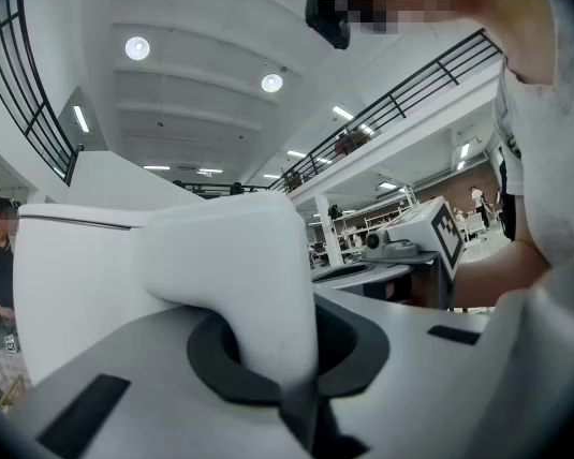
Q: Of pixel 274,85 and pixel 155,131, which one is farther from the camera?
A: Pixel 155,131.
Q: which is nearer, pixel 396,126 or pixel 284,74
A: Pixel 396,126.
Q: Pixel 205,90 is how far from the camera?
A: 3.57 m.
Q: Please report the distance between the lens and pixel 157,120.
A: 3.92 m.
